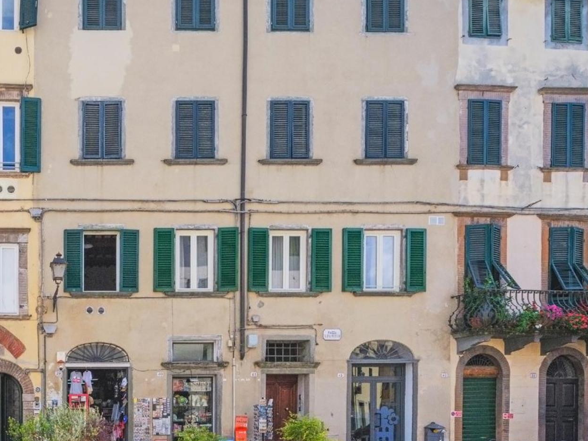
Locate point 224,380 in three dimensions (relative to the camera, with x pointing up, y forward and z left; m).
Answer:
(-4.17, 28.99, 1.82)

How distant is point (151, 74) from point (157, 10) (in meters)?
1.70

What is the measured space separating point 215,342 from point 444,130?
8.36m

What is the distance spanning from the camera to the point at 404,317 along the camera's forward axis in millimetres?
29775

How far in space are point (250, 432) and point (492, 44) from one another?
12.3 meters

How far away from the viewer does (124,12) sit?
94.0 feet

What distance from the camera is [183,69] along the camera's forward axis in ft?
94.8

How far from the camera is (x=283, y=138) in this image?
29.3 metres

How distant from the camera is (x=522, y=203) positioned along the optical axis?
30357mm

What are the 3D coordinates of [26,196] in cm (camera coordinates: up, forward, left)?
(61, 2823, 691)

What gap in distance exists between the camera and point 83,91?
28.5m

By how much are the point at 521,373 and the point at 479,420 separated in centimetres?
169

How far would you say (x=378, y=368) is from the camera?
3002cm

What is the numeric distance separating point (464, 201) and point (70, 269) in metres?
10.6

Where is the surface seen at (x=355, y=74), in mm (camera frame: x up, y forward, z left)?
(3916, 29587, -1640)

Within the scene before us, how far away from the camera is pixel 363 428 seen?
98.5 feet

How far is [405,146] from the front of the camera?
97.6ft

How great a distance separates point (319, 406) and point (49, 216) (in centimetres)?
866
